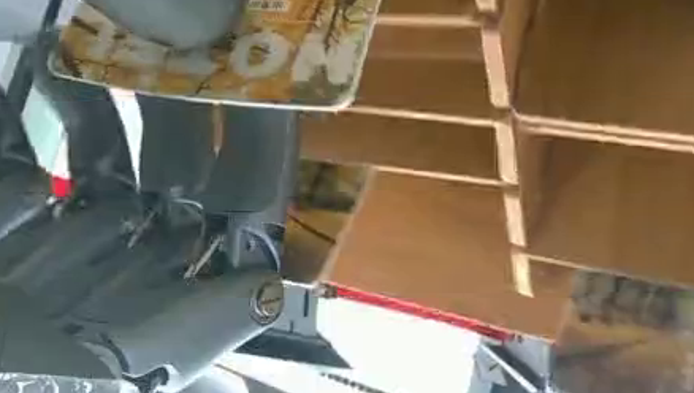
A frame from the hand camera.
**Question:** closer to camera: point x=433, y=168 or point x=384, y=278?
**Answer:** point x=433, y=168

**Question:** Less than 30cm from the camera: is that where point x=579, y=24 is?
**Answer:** yes

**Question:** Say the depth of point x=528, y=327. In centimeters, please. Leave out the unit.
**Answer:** 21.6

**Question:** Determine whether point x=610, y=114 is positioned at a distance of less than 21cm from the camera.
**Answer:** yes

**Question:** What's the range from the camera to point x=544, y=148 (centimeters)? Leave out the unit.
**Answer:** 19.3

